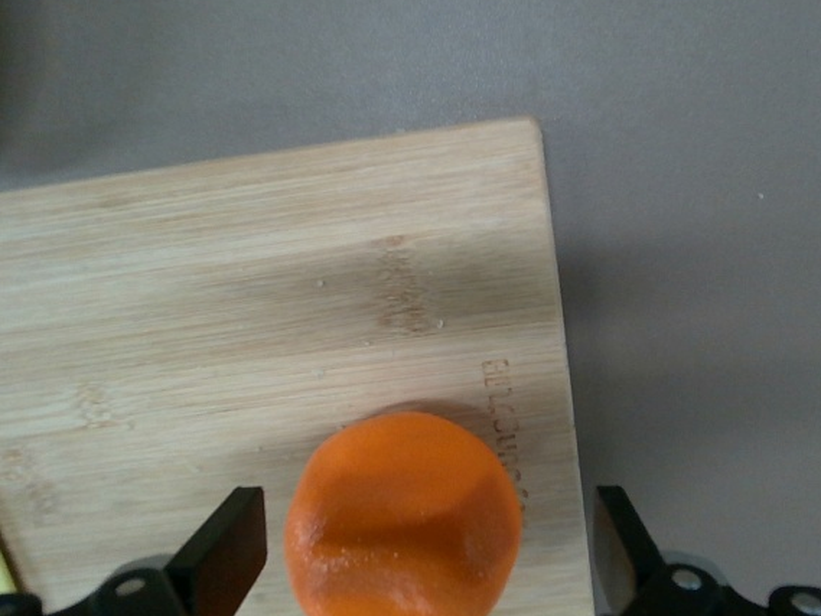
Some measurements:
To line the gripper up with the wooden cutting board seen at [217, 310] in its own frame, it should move 8.1 cm left and 5.0 cm up.
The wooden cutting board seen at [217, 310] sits 10.4 cm from the gripper's fingertips.
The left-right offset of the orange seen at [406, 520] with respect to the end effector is 0.6 cm left.
